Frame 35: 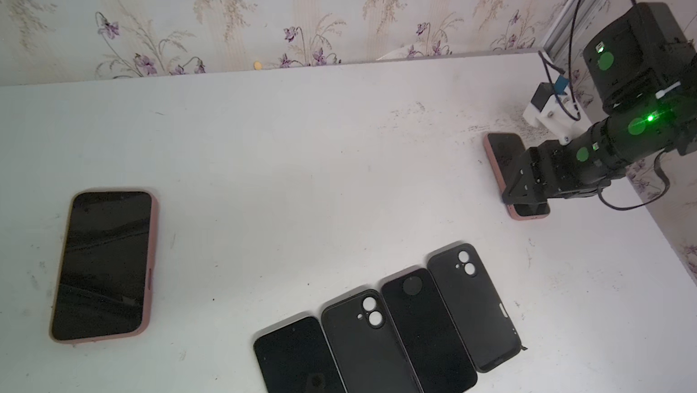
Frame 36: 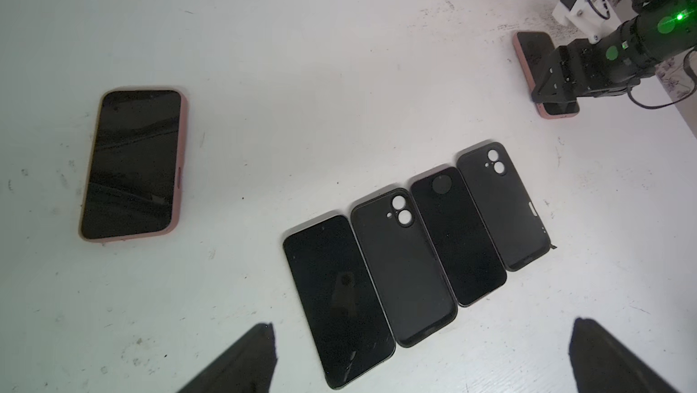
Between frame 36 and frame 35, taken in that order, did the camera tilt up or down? up
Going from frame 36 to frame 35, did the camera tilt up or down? up
